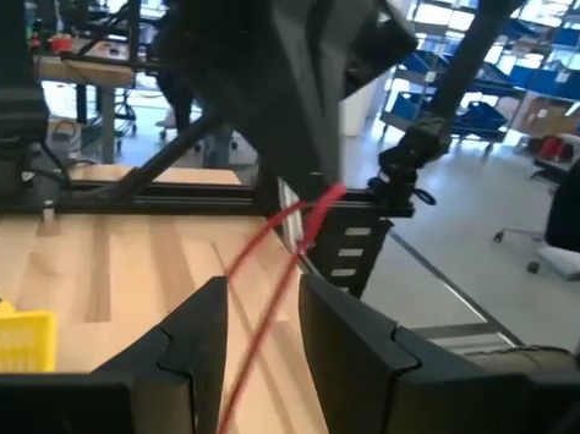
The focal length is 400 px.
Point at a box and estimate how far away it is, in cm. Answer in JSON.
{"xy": [548, 116], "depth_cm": 461.1}
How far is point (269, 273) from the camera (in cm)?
48.6
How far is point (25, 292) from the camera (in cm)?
39.2
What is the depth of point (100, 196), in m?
0.55
